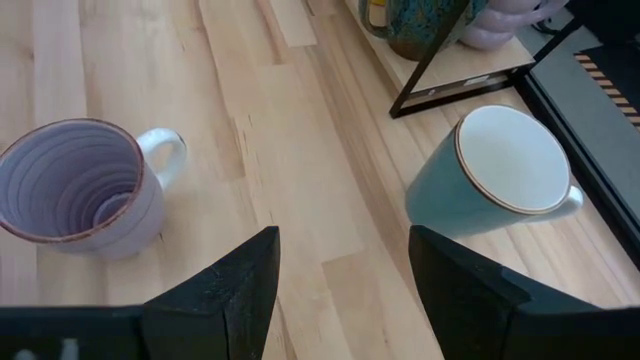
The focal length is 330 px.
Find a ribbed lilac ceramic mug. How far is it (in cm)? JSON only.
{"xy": [75, 190], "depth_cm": 25.5}
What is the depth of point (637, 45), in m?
1.921
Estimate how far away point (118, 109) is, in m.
0.341
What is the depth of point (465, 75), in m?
0.381
